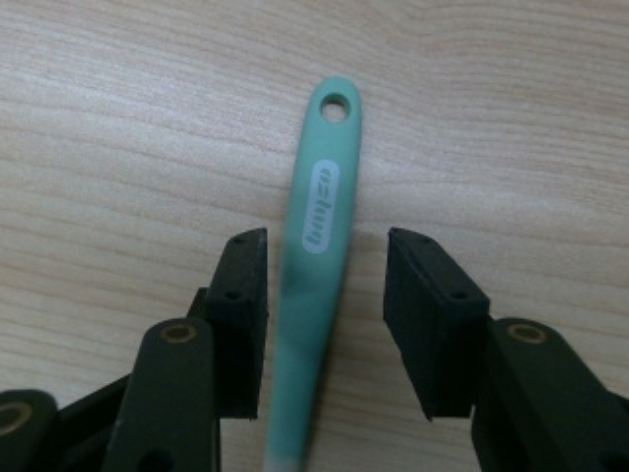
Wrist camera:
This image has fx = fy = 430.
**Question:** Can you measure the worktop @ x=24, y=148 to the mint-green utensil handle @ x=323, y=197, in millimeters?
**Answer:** 88mm.

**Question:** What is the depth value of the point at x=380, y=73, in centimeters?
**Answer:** 12.1cm.

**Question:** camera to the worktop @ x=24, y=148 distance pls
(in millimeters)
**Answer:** 120mm.

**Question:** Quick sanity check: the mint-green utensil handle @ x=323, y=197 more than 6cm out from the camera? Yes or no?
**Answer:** Yes.

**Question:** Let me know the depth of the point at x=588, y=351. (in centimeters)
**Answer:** 12.9cm.

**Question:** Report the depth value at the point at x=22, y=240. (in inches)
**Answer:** 4.8in.

